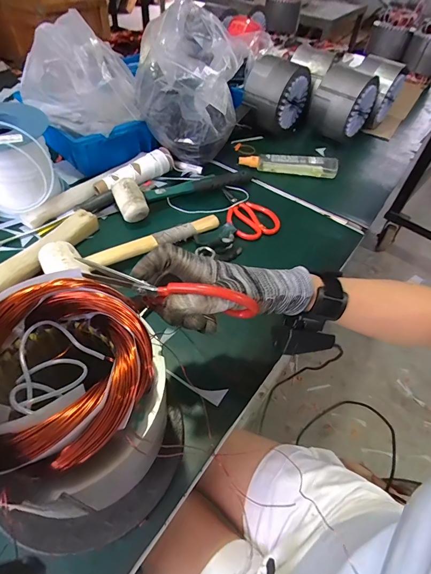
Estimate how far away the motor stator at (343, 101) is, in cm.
81.6
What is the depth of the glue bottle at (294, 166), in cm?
71.3
